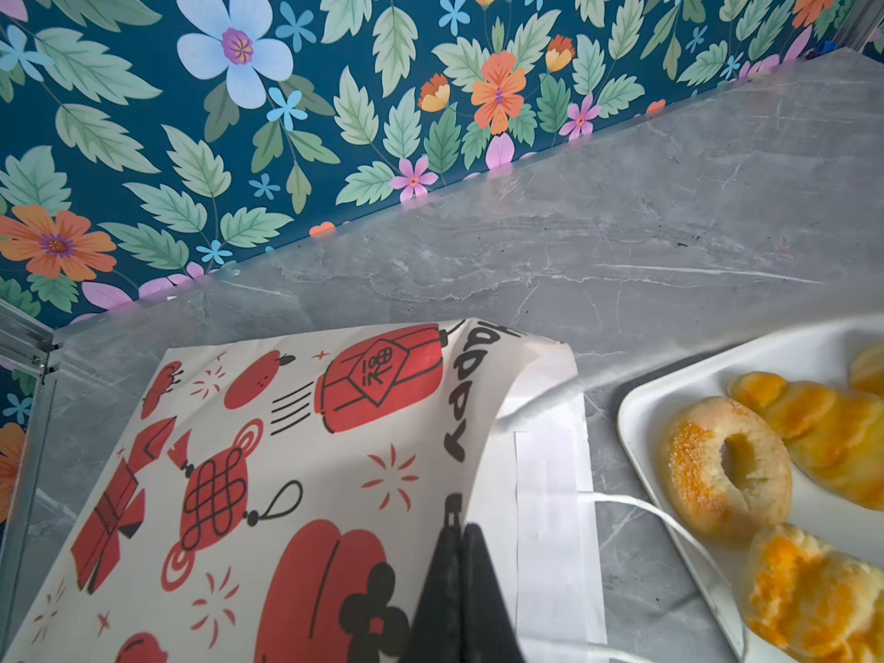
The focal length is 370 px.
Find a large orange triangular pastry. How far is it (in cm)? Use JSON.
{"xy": [822, 604], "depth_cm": 18.5}
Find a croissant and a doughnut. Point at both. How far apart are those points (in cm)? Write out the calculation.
Croissant: at (862, 443), depth ≈ 24.5 cm
Doughnut: at (722, 507), depth ≈ 24.1 cm
Difference across the image ≈ 10.3 cm
Depth difference = 24.5 - 24.1 = 0.4 cm
Distance = sqrt(difference across the image^2 + depth difference^2) = sqrt(10.3^2 + 0.4^2) = 10.3 cm
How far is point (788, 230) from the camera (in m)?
0.39
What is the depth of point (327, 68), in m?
0.36
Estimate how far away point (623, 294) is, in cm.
37.2
